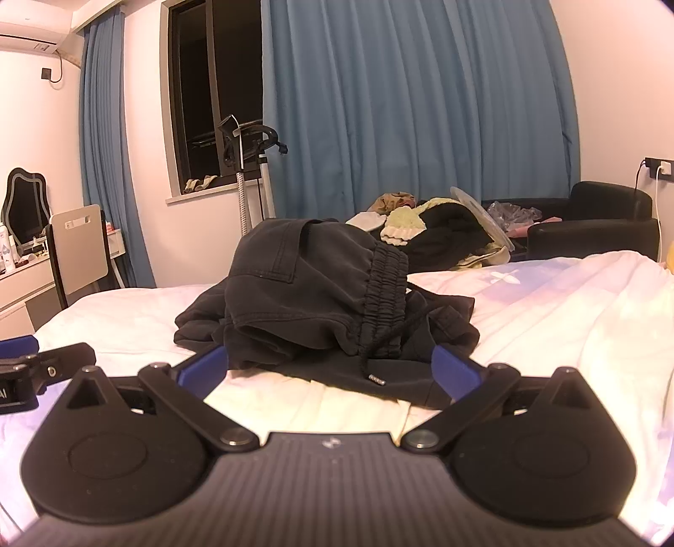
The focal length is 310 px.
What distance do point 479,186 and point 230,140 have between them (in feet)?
3.87

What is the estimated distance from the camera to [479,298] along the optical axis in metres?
0.46

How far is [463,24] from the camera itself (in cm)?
113.2

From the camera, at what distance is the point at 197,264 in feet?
5.69

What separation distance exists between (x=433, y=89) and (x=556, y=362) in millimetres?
1431

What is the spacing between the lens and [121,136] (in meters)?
1.48

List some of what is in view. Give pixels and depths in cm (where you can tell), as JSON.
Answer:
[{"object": "drawstring", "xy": [378, 381], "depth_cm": 32.0}, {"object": "black armchair", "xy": [598, 218]}]

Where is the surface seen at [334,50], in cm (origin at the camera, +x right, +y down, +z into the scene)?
(1.2, -109.7, 126.9)

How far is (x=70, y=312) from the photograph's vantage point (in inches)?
22.37

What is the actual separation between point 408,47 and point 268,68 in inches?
27.50

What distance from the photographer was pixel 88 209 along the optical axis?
1.02 m

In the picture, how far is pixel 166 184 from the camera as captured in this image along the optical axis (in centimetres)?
161.8

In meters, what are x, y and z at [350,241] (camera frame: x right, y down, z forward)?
(0.025, -0.042, 0.415)

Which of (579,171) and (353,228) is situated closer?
(353,228)

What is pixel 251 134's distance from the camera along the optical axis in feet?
3.93

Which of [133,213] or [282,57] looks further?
[133,213]

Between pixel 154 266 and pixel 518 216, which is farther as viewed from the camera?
pixel 154 266

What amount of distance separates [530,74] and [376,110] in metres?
0.90
